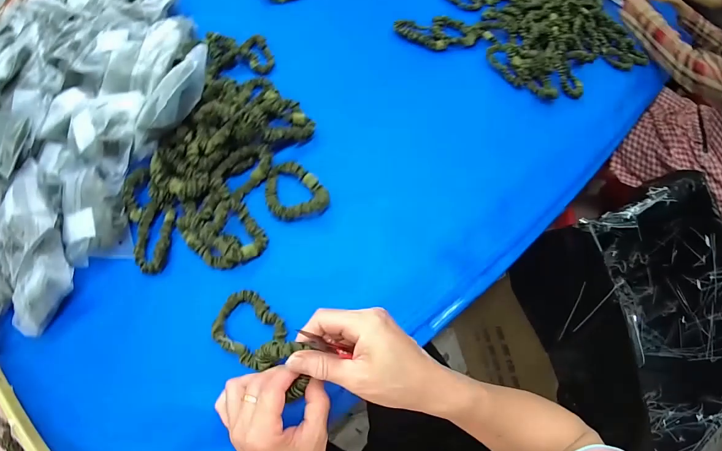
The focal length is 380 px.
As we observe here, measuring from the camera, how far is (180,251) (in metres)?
0.373

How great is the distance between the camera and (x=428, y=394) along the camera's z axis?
258mm

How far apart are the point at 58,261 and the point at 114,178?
0.117 meters

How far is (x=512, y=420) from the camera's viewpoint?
0.269 meters

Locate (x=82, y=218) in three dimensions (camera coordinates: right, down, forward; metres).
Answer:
(-0.317, -0.021, 0.349)

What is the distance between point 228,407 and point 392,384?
0.440 feet

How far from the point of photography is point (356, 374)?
0.260 meters

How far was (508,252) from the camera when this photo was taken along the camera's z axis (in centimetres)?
39.8

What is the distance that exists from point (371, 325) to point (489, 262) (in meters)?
0.182

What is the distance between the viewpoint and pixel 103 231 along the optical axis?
1.159 feet

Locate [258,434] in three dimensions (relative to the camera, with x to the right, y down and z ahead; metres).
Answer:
(-0.072, 0.148, 0.232)

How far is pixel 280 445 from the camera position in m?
0.232

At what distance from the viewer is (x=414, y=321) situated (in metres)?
0.365

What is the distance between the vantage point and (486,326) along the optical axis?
0.838 meters

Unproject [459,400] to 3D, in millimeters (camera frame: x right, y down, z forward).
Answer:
(80, 133, 263)
